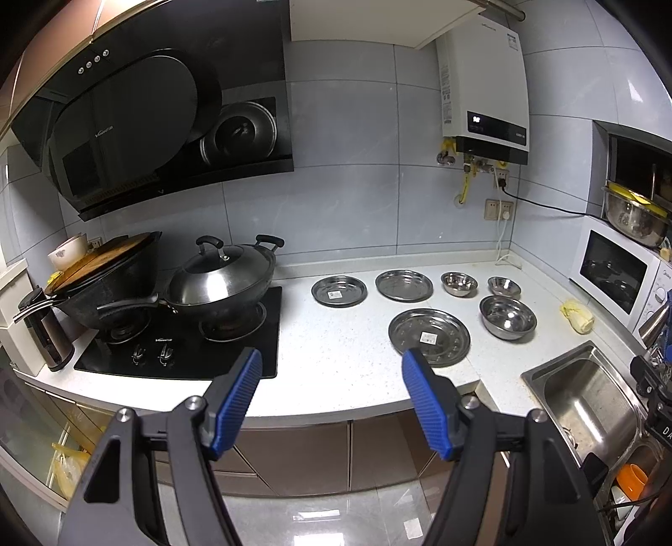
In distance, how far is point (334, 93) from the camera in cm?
62.2

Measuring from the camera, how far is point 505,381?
42.6 centimetres

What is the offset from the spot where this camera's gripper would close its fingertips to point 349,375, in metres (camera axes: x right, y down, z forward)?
(0.025, 0.153, 0.361)

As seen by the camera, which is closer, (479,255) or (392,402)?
(392,402)

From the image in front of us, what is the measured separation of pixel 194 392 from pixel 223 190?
585 mm

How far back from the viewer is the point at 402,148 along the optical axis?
2.385 ft

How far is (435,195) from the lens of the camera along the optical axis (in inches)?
32.08

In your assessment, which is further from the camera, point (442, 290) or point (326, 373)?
point (442, 290)

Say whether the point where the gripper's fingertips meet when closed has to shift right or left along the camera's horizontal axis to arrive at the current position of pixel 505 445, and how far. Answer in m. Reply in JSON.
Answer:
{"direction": "right", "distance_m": 0.057}

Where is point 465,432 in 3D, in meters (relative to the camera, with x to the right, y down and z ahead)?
(0.040, 0.047, 0.064)

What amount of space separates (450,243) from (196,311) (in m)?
0.869

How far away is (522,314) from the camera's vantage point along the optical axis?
0.570m

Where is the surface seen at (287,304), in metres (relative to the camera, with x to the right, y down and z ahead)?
(-0.141, 0.066, 0.726)

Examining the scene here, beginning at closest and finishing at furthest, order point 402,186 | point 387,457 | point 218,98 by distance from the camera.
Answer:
point 218,98, point 387,457, point 402,186

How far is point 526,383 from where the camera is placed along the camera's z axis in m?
0.408

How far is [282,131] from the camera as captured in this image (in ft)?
1.971

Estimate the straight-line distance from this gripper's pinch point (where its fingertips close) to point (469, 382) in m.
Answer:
0.445

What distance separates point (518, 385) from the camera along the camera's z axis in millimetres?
410

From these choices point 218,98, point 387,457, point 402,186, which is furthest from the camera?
point 402,186

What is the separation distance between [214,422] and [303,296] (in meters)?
0.702

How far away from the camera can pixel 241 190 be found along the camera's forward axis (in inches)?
28.61

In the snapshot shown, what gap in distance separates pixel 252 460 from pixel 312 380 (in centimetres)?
29.3

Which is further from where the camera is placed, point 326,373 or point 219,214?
point 219,214

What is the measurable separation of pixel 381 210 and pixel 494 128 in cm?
47.9

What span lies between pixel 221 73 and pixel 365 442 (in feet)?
3.244

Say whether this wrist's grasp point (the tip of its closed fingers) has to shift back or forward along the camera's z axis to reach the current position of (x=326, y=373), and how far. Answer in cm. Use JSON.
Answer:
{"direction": "forward", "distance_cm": 36.8}

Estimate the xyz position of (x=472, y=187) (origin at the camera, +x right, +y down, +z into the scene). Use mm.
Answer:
(500, -346, 814)
